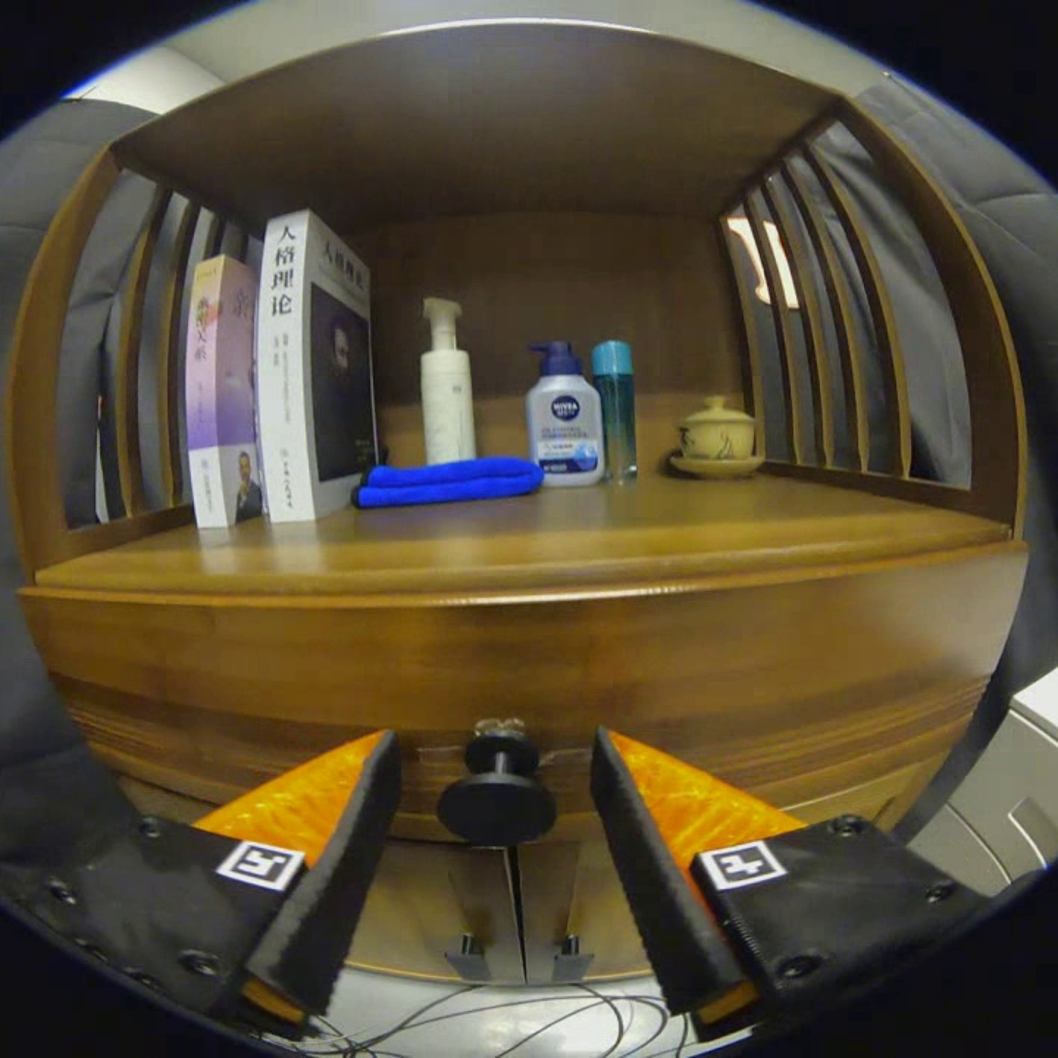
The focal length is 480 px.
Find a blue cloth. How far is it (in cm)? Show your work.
Pixel: (472, 479)
Edges: (359, 488), (542, 474)
Apparent span = √((542 − 359)² + (488 − 474)²) = 184 px
Actual span ≈ 13.3 cm
Distance from the camera = focal length × actual span / apparent span = 480 × 13.3 / 184 = 34.7 cm
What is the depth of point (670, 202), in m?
0.380
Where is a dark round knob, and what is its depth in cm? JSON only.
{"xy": [491, 805], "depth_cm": 12.4}
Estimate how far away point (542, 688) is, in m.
0.159
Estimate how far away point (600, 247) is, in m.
0.430
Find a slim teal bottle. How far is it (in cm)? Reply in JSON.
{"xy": [609, 354], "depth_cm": 37.6}
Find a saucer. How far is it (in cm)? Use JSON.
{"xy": [713, 468], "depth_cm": 38.4}
